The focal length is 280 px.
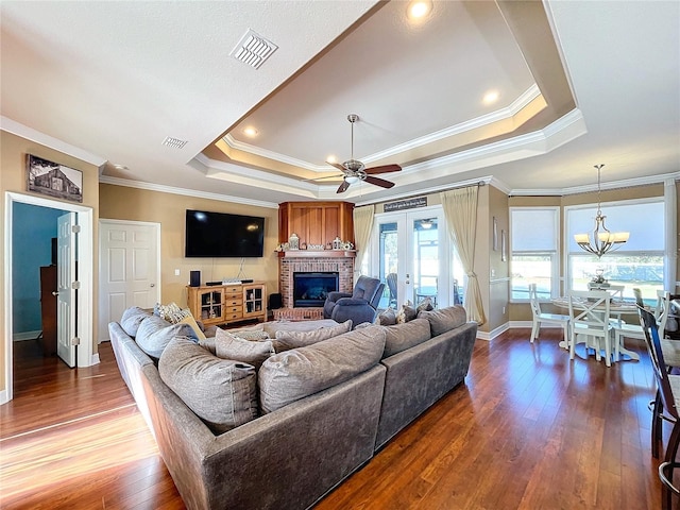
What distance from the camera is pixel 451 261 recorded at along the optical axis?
17.2 feet

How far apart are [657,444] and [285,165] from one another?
5.39 m

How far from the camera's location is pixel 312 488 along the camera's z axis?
5.01 ft

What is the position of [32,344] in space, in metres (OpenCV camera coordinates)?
(-4.76, 1.39, 4.38)

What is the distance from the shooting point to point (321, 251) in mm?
6422

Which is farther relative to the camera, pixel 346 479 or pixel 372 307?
pixel 372 307

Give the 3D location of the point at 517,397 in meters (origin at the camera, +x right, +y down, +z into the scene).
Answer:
(1.73, 1.39, 2.75)

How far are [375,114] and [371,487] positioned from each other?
3.55 meters

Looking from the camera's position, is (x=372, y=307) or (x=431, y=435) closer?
(x=431, y=435)

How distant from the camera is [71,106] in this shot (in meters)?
2.47

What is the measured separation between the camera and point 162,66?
1.92 metres

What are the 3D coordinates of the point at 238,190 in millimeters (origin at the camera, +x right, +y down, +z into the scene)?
(-1958, -1241, 5469)

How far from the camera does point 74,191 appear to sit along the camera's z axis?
133 inches

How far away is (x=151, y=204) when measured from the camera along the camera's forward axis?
5.05 metres

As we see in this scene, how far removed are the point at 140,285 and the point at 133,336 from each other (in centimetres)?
287

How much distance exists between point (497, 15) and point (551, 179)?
351 cm

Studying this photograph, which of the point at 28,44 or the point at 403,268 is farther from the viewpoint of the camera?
the point at 403,268

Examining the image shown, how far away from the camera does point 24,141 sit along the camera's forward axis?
2861 millimetres

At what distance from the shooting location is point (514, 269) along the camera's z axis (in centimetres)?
557

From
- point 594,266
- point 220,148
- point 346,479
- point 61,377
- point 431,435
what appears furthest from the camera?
point 594,266

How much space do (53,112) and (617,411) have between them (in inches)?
224

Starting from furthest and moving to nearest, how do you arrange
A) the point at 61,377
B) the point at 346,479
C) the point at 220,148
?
the point at 220,148, the point at 61,377, the point at 346,479

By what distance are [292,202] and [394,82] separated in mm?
4060
